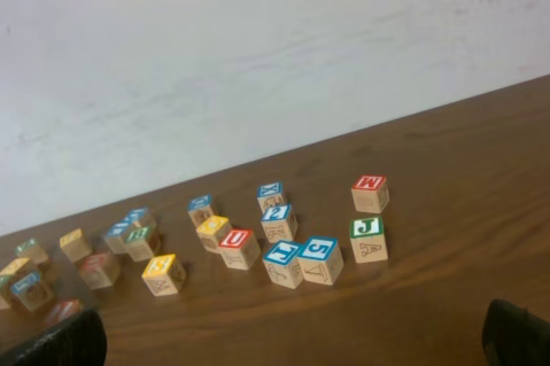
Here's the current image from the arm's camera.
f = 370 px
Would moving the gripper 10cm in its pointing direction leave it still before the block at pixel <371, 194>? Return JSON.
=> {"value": true}
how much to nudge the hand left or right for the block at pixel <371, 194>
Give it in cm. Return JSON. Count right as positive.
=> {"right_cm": 9}
